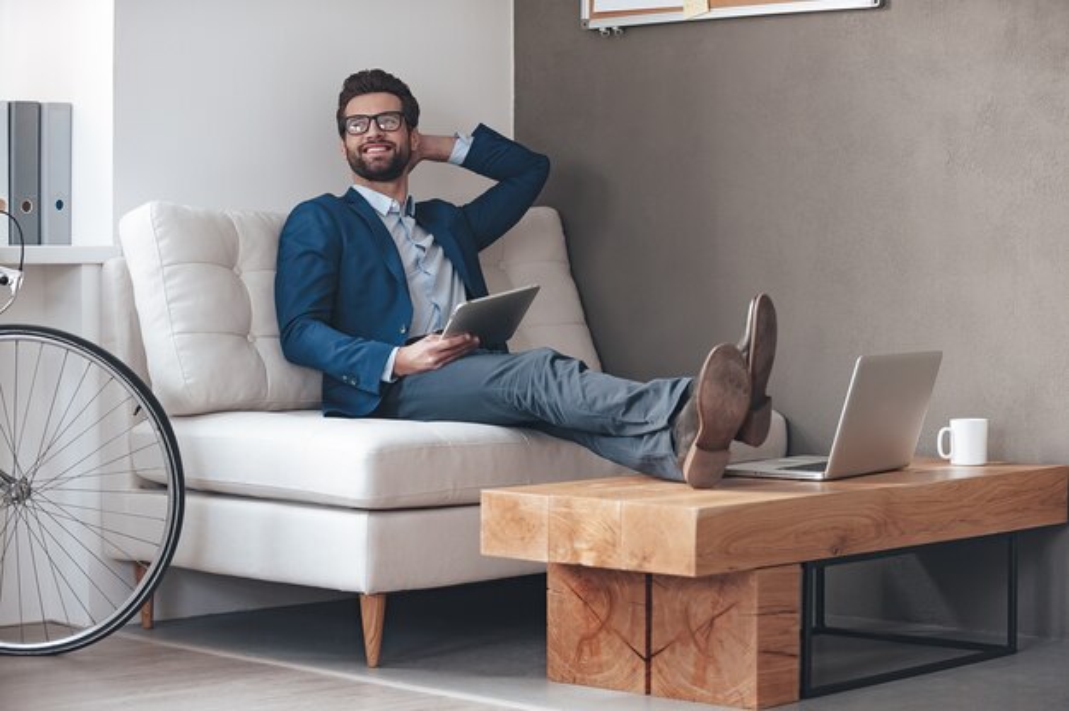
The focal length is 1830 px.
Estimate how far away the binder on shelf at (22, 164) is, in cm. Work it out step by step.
Opposite edges: (26, 101), (25, 243)
True size ≈ 32.7 cm
Apparent size = √((26 − 25)² + (243 − 101)²) = 142 px
Depth = focal length × true size ÷ apparent size = 1830 × 32.7 ÷ 142 = 421.4 cm
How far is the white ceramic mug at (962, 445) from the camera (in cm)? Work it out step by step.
Opposite edges: (936, 442), (988, 442)
True size ≈ 11.3 cm
Apparent size = 988 − 936 = 52 px
Depth = focal length × true size ÷ apparent size = 1830 × 11.3 ÷ 52 = 397.7 cm
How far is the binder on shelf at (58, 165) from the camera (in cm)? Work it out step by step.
Opposite edges: (56, 102), (56, 245)
True size ≈ 33.5 cm
Apparent size = 245 − 102 = 143 px
Depth = focal length × true size ÷ apparent size = 1830 × 33.5 ÷ 143 = 428.7 cm
